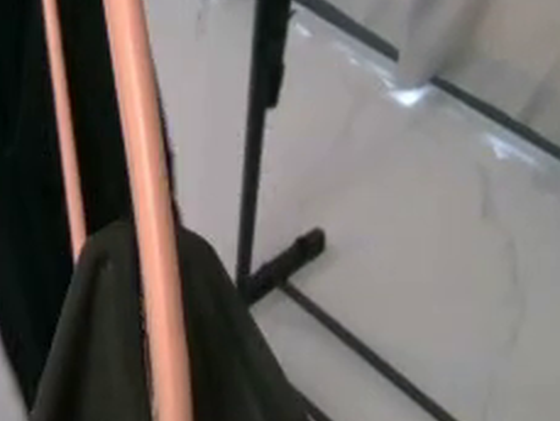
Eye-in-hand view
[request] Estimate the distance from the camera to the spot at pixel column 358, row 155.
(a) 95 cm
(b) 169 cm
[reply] b
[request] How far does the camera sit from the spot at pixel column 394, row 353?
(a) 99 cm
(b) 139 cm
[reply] b
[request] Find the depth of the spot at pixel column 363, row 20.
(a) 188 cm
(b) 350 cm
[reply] a
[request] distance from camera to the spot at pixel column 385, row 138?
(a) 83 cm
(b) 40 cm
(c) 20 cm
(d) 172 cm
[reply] d
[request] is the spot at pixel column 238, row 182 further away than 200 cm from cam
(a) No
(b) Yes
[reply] a
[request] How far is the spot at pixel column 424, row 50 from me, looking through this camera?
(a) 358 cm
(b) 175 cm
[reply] b
